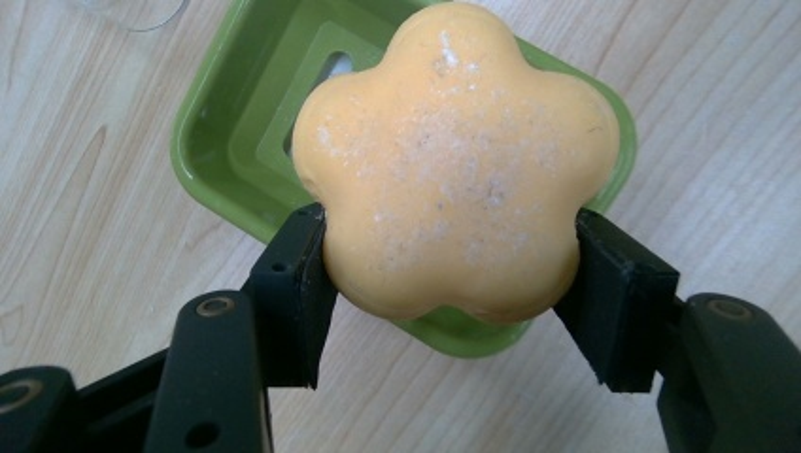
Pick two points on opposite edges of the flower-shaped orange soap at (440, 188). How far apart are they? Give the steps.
Physical size ~ 5.4 cm
Opposite edges: (357, 303), (530, 66)
Size in the image = sqrt((530 - 357)**2 + (303 - 66)**2) = 293 px
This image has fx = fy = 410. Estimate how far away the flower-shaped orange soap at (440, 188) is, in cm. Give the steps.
Depth = focal length * physical size / size in the image = 410 * 5.4 / 293 = 7.6 cm
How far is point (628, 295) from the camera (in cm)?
7.0
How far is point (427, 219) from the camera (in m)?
0.07
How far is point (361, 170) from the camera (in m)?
0.07
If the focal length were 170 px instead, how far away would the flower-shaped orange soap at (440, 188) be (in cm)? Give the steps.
Depth = focal length * physical size / size in the image = 170 * 5.4 / 293 = 3.1 cm
